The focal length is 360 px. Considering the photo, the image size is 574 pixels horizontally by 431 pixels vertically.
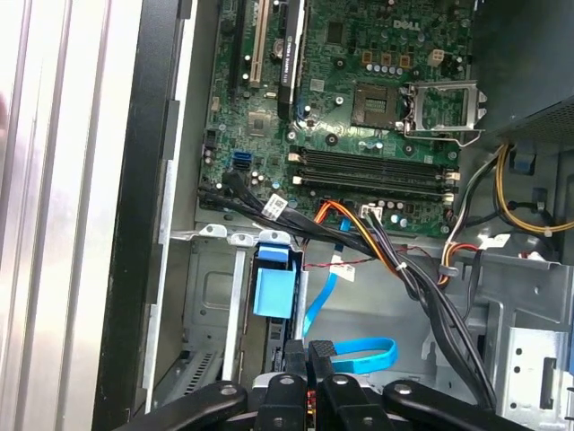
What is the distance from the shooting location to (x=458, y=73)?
0.342m

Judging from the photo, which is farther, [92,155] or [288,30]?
[92,155]

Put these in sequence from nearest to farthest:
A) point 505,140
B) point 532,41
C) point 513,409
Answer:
1. point 513,409
2. point 532,41
3. point 505,140

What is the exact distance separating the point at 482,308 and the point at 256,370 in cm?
25.4

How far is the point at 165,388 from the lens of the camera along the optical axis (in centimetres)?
25.5

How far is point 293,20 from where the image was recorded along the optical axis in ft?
0.894

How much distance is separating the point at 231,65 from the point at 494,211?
294 millimetres

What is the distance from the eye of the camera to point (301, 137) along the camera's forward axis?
1.118 ft

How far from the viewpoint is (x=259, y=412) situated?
91 mm

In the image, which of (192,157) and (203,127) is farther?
(203,127)

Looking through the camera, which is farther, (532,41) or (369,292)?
(369,292)

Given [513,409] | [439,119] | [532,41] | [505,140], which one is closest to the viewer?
[513,409]

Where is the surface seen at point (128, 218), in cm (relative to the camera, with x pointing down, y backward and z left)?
(-0.1, -18.0, 7.9)

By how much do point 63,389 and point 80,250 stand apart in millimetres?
140

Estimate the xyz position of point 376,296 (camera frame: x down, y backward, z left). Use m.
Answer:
(0.078, -0.358, -0.092)

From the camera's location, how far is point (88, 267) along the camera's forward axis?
35.4 centimetres

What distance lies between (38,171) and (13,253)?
8.5 cm

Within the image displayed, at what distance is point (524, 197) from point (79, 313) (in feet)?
1.512

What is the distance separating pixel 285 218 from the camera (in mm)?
274

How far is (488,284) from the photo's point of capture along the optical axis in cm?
27.5

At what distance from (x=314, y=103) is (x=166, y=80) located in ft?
0.615

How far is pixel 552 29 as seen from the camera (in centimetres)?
24.6

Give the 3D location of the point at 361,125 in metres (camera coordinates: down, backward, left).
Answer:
(-0.090, -0.339, -0.074)
